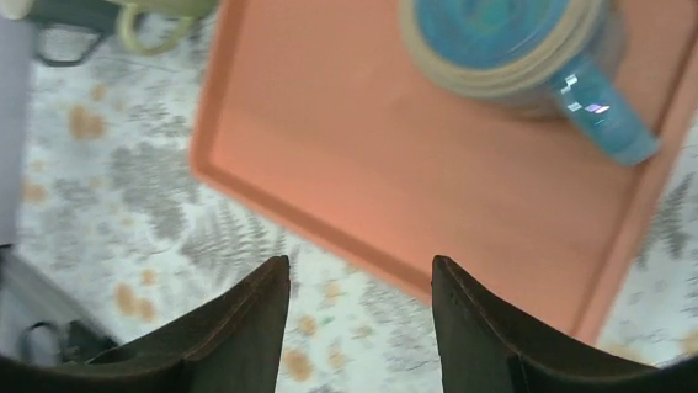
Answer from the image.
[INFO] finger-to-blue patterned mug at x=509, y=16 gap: 11 cm
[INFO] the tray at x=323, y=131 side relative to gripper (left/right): left
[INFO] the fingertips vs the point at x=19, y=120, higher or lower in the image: lower
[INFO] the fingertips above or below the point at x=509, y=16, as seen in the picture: below
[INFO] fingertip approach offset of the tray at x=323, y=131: 20 cm
